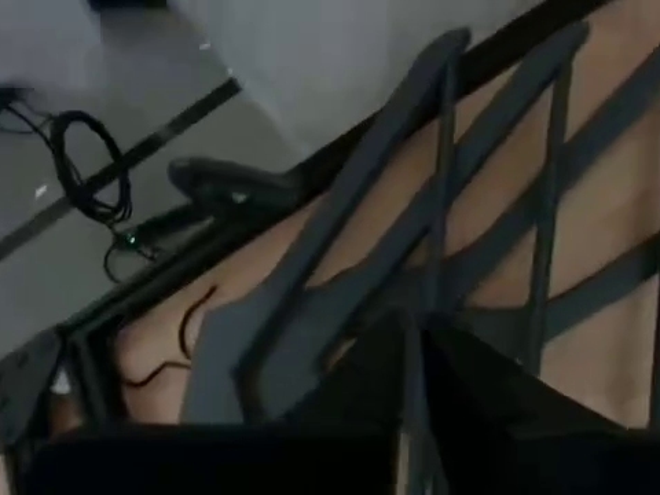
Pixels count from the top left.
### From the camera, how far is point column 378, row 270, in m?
About 0.27 metres.

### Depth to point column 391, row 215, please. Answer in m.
About 0.30 metres.

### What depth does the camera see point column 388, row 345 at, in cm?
About 8 centimetres.

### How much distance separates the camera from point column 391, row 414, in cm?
About 6 centimetres.

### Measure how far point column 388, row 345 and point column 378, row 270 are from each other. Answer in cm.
About 19 centimetres.

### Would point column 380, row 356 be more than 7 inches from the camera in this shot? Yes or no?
No.

